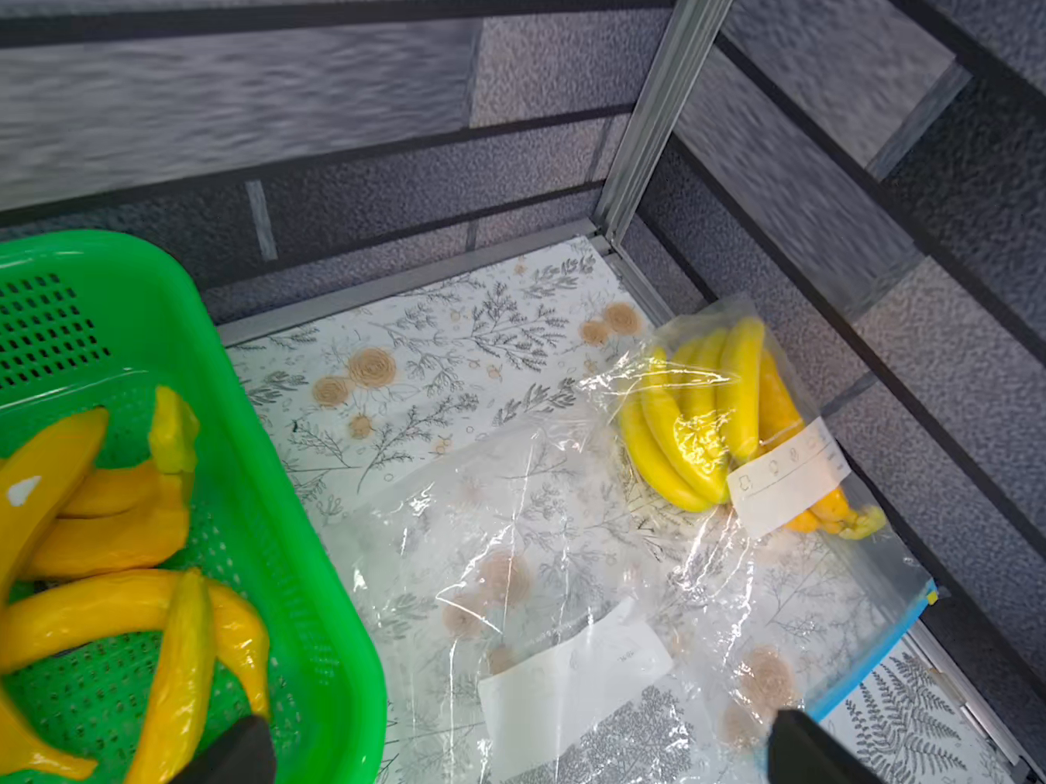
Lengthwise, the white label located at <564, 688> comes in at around 143 millimeters.
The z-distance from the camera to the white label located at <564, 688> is 370 millimeters.
